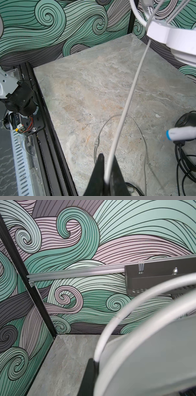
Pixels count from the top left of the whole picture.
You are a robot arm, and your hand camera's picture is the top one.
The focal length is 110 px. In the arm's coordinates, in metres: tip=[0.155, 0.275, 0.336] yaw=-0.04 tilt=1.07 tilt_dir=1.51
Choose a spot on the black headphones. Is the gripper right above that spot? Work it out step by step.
Black headphones: pixel (189, 119)
Going straight down, the gripper lands at: (100, 173)
Offset right in the image ≈ 0.306 m
Offset up in the image ≈ 0.146 m
Image right, in the arm's axes = (cos(yaw), sin(yaw)) = (cos(-0.04), sin(-0.04)) = (0.999, -0.040)
Image up, in the arm's axes = (-sin(yaw), cos(yaw)) = (0.040, 0.999)
Move = offset right × image right + offset up × image up = 0.306 × (0.999, -0.040) + 0.146 × (0.040, 0.999) = (0.312, 0.134) m
Goal = tip + move = (0.155, 0.275) + (0.312, 0.134) = (0.467, 0.409) m
Distance to move = √(0.312² + 0.134²) = 0.340 m
Lined up (within 0.02 m)? 0.340 ≥ 0.02, so no
